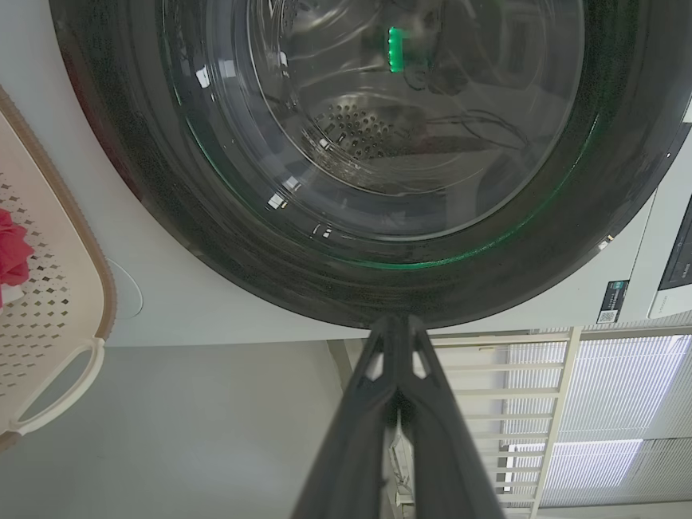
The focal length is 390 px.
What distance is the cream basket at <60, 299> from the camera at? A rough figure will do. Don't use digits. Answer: Forty-eight centimetres
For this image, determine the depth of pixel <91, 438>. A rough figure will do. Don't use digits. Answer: Sixty-two centimetres
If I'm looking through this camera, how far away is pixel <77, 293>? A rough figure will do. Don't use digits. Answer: Forty-eight centimetres
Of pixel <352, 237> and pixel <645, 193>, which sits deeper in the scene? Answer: Pixel <352, 237>
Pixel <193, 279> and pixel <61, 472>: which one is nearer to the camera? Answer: Pixel <193, 279>
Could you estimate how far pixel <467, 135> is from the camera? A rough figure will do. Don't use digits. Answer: Forty centimetres
